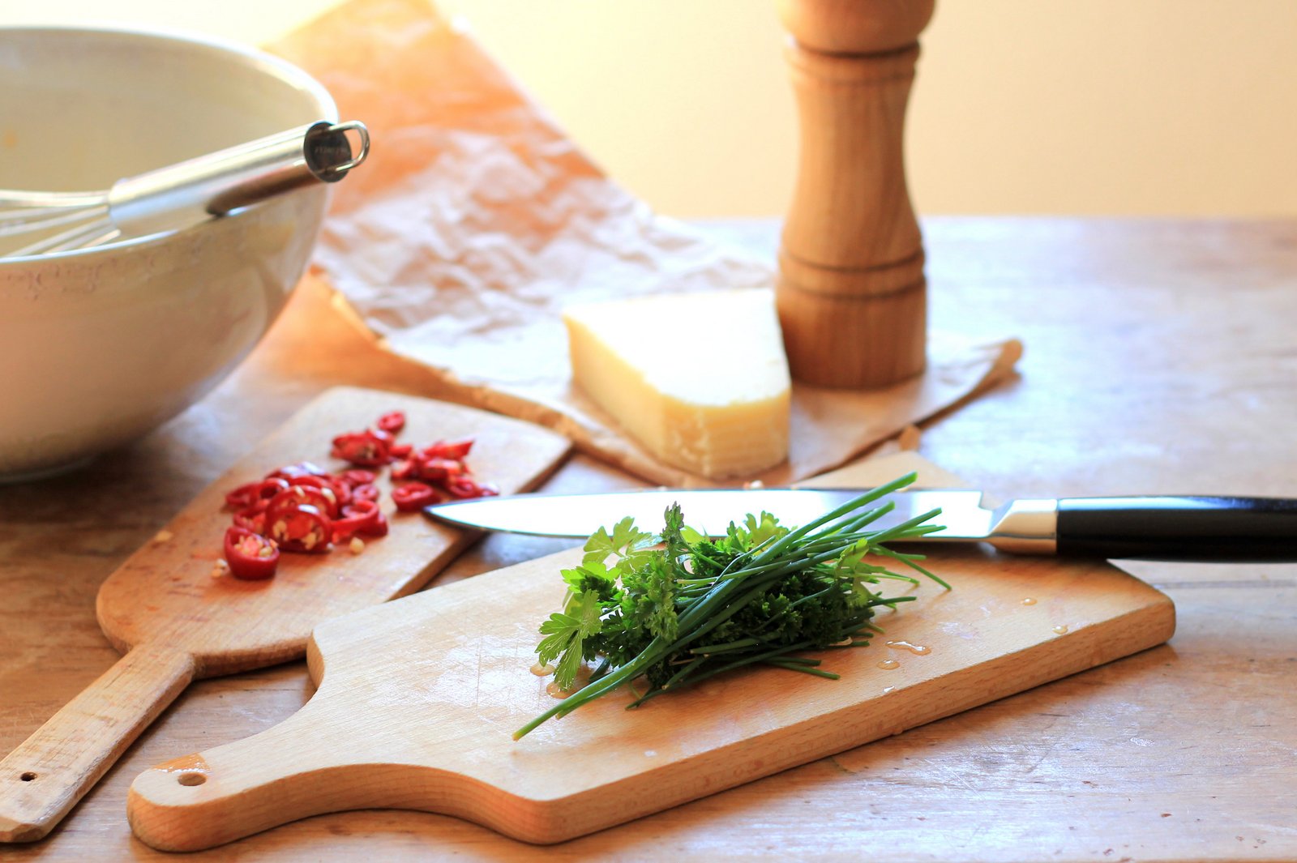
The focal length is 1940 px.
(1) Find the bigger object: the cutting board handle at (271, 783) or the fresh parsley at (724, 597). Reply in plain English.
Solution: The fresh parsley is larger.
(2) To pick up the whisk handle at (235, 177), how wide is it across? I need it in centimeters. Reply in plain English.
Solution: roughly 2.2 cm
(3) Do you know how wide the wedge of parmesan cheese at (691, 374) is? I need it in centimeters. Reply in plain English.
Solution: About 7.7 cm, judging by the image.
